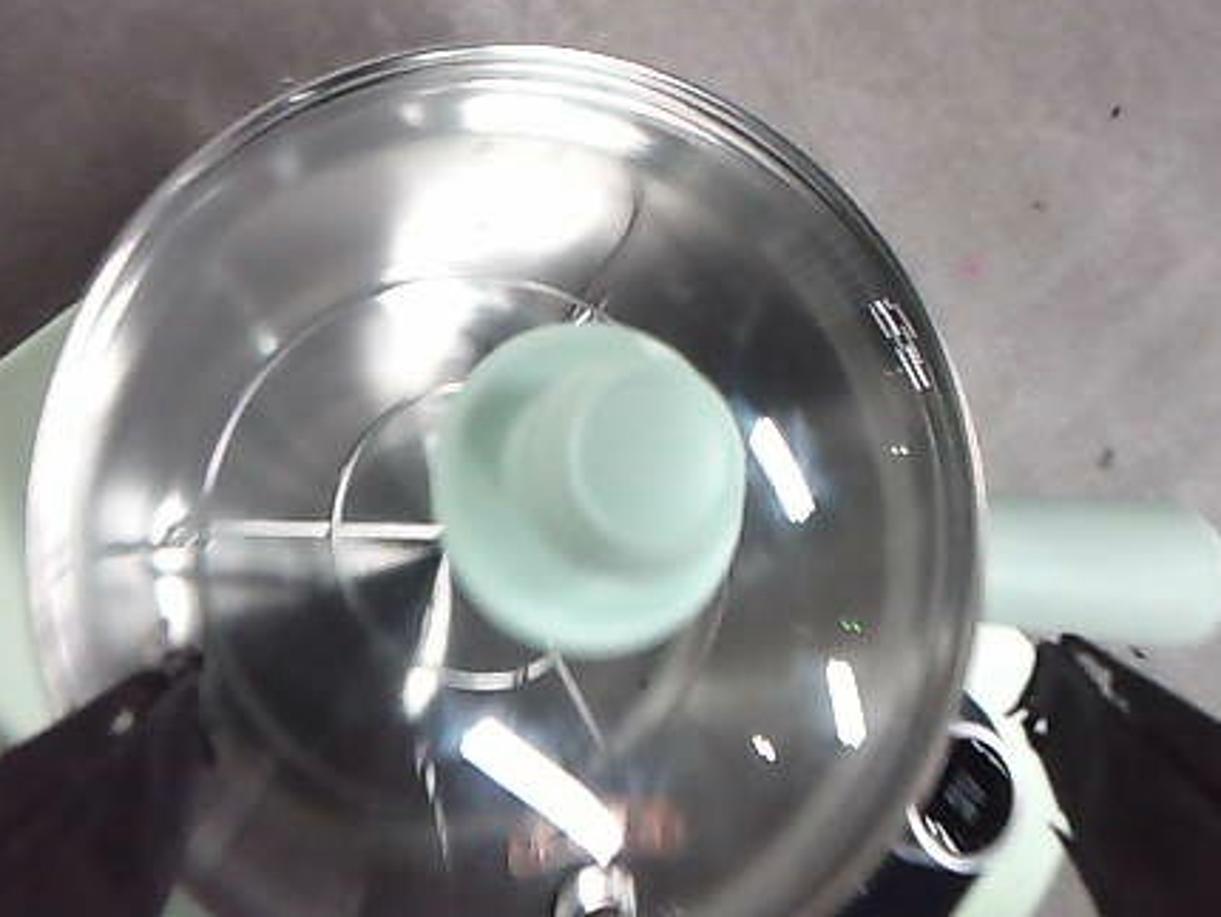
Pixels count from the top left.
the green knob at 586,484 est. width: 44 mm
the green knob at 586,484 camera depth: 168 mm
